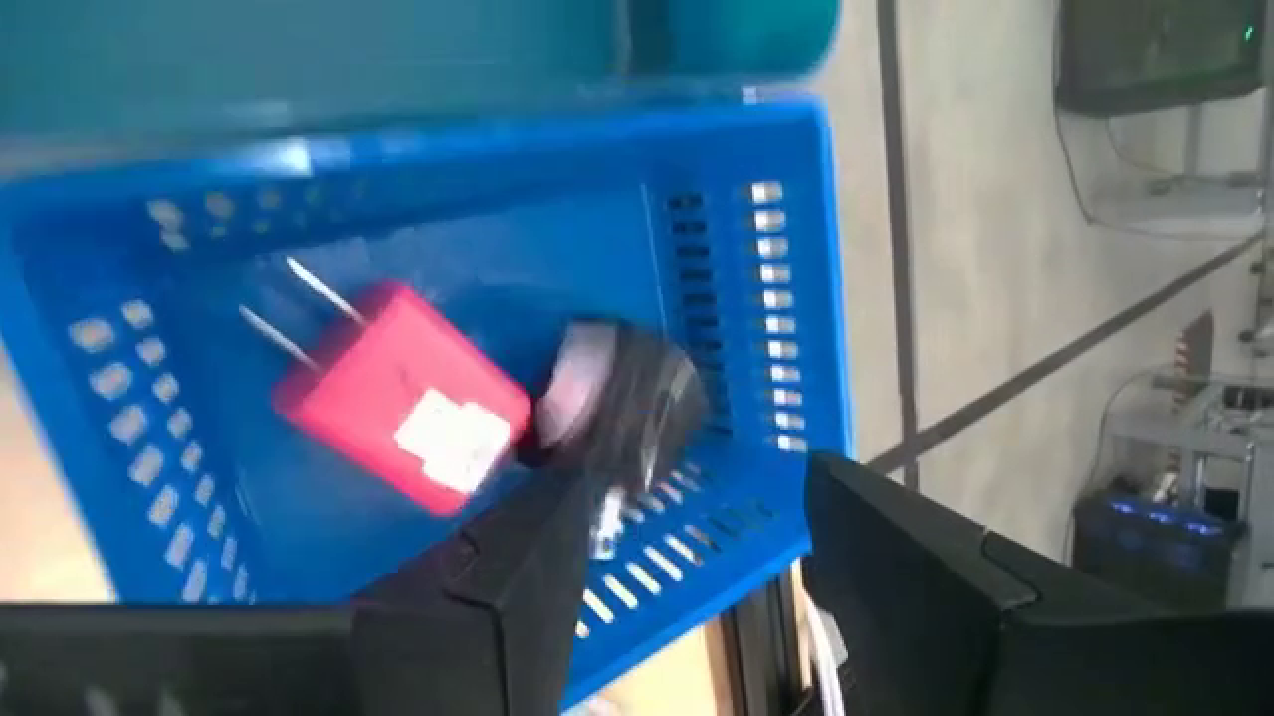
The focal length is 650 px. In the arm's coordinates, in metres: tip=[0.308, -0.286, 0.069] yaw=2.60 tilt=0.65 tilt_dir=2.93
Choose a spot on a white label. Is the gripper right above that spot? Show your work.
White label: at (454, 440)
Going straight down, the gripper lands at: (546, 410)
Gap right in the image ≈ -0.026 m
Gap up in the image ≈ -0.001 m
Image right, in the arm's axes = (cos(yaw), sin(yaw)) = (cos(2.60), sin(2.60)) = (-0.857, 0.516)
Image up, in the arm's axes = (-sin(yaw), cos(yaw)) = (-0.516, -0.857)
Move = gap right × image right + gap up × image up = -0.026 × (-0.857, 0.516) + (-0.001) × (-0.516, -0.857) = (0.023, -0.013) m
Goal = tip + move = (0.308, -0.286) + (0.023, -0.013) = (0.331, -0.299) m
Distance to move = √(0.023² + (-0.013)²) = 0.026 m
Lined up (within 0.02 m)? 0.026 ≥ 0.02, so no
